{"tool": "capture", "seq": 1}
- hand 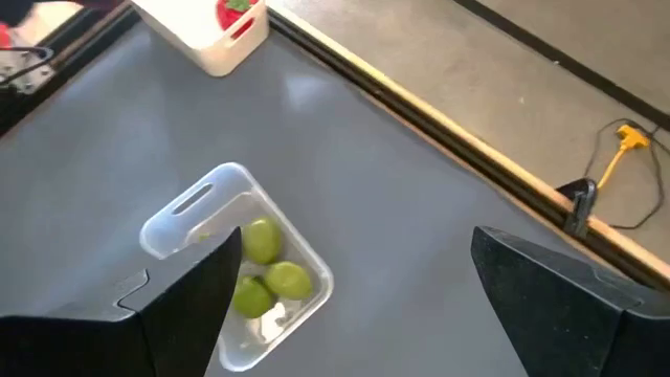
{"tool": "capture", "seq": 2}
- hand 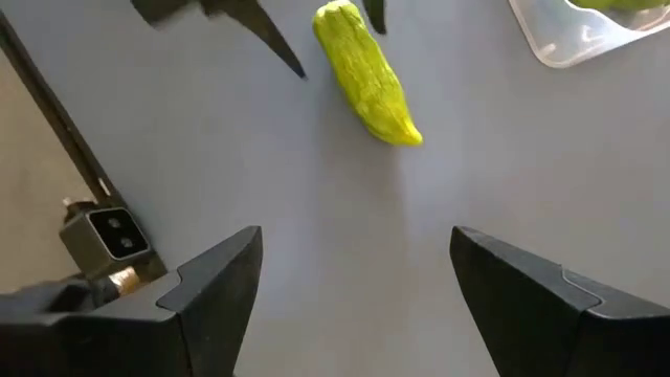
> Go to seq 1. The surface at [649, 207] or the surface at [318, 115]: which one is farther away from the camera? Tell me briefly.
the surface at [649, 207]
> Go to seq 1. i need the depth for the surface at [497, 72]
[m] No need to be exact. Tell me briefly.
The camera is 1.5 metres from the surface at [497, 72].
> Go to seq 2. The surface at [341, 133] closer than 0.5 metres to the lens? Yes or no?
Yes.
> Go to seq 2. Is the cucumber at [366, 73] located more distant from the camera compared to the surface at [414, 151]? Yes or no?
No.
